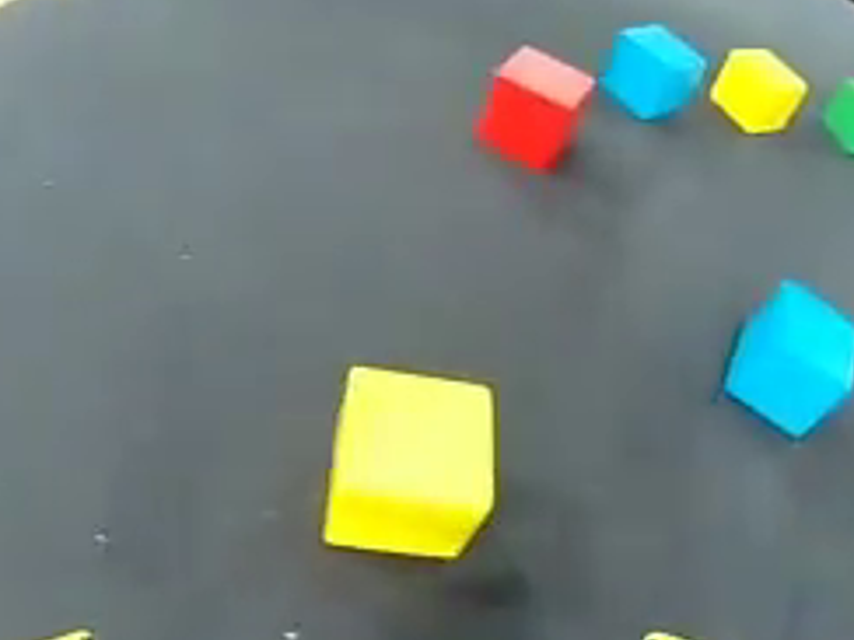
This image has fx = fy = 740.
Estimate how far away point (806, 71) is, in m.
0.376
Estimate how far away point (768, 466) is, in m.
0.200
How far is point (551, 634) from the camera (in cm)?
16.2
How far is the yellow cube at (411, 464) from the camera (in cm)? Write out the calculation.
True span ≈ 3.2 cm
Endpoints: (333, 454), (492, 475)
Span in the image = √((492 − 333)² + (475 − 454)²) = 160 px
Depth = focal length × true span / span in the image = 740 × 3.2 / 160 = 14.8 cm
